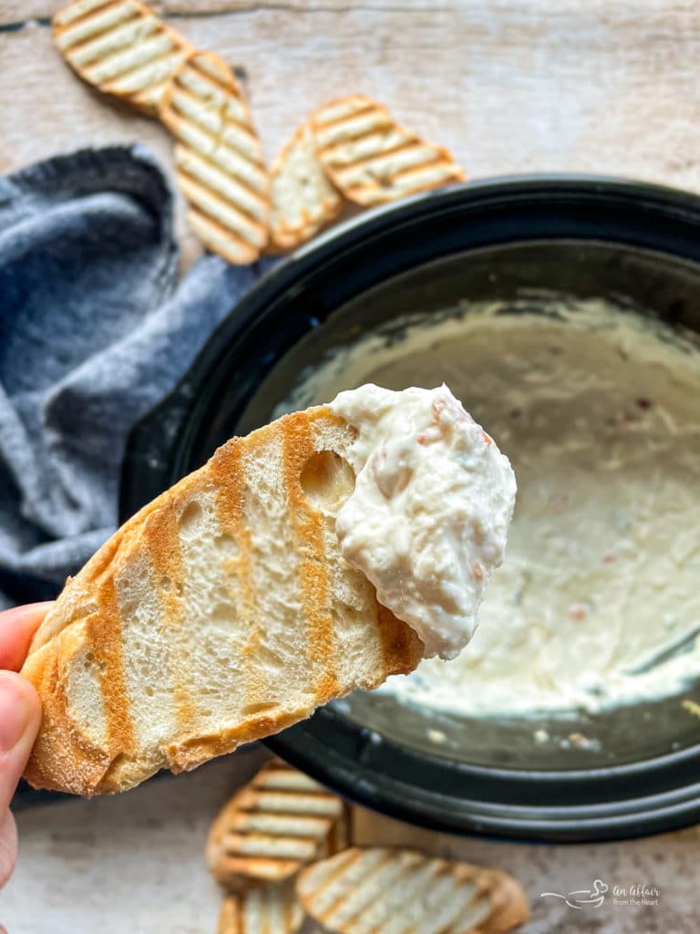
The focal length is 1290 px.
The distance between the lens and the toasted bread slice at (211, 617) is 23.8 centimeters.
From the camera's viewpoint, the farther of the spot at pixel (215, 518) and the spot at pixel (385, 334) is the spot at pixel (385, 334).
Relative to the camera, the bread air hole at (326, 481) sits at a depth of 23.9 centimeters.
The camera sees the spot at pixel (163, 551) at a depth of 23.3 centimeters.
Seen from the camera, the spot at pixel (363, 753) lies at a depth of 30.1 centimeters.
